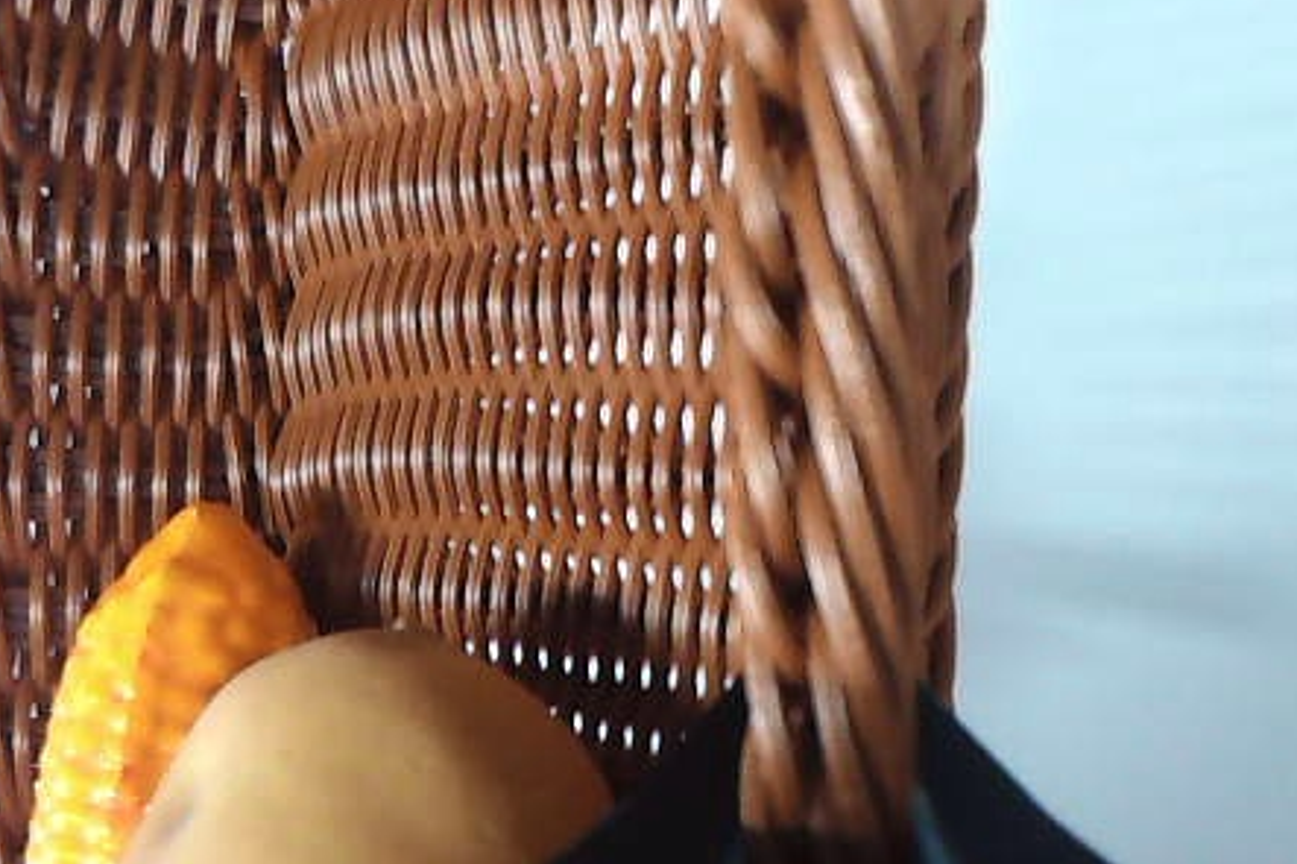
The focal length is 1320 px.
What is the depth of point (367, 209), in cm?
20.9
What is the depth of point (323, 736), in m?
0.142
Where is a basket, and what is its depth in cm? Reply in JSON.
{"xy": [423, 153], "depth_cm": 20.2}
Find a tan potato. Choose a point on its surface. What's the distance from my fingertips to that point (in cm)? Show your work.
Where the fingertips would meet: pixel (836, 758), depth ≈ 12.3 cm
Tan potato: pixel (376, 783), depth ≈ 13.8 cm
Forward = object depth − fingertip depth = 13.8 − 12.3 = 1.5 cm
Right of the fingertips ≈ -4.8 cm
Down from the fingertips ≈ 0.6 cm
Straight-line distance = √(forward² + right² + down²) = √(1.5² + (-4.8)² + 0.6²) = 5.1 cm
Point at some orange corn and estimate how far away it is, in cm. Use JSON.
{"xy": [206, 604], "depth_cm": 18.7}
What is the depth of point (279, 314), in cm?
22.5
